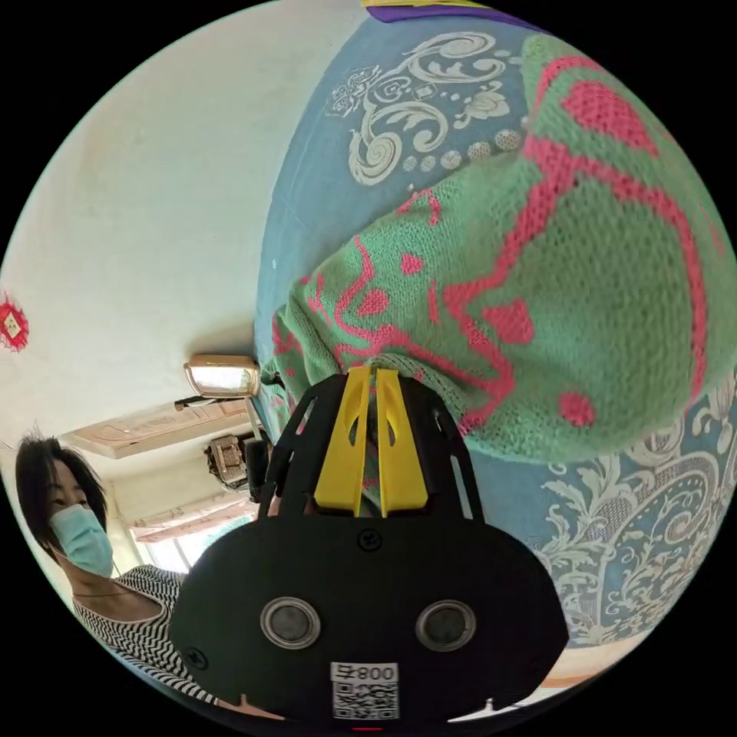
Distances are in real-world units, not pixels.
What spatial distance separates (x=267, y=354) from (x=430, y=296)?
602mm

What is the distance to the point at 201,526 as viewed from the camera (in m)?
2.04

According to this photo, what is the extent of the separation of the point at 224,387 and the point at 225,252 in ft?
2.47

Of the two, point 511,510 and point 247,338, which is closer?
point 511,510

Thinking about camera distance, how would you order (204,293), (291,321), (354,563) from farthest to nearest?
(204,293) > (291,321) > (354,563)

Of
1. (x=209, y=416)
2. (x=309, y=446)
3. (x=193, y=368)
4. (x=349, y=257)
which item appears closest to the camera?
(x=309, y=446)

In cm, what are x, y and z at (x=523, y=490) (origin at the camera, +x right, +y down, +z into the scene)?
(10.7, 8.0, 11.6)

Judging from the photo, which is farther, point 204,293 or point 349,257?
point 204,293

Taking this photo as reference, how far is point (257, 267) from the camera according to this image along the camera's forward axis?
0.53 meters

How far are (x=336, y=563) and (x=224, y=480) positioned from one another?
8.706 ft

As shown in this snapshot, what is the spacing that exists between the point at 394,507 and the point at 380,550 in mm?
18

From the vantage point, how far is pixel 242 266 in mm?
503

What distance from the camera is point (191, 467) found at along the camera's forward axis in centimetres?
233.3

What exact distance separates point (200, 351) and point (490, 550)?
3.343ft

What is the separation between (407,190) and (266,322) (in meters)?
0.52

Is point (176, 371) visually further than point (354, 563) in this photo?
Yes

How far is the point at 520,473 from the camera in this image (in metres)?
0.12

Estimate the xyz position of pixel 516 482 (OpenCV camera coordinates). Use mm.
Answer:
(102, 74, 120)

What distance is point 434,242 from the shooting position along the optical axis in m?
0.12

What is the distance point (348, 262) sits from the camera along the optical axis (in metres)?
0.18

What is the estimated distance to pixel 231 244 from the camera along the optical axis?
423mm

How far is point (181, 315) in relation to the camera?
0.53m

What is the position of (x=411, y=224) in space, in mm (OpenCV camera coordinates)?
(27, -101, 121)
